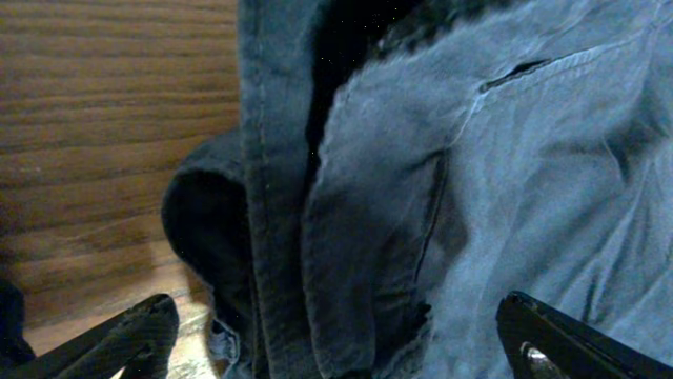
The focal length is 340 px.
[request] how far is the navy cloth at (431, 182) off the gripper centerline, left or right? In cm, please.
[reply] right 4.4
[request] How far ahead of the fingertips, along the approach axis, is the navy cloth at (431, 182)? In cm, please. Just the number.
[reply] 7.5
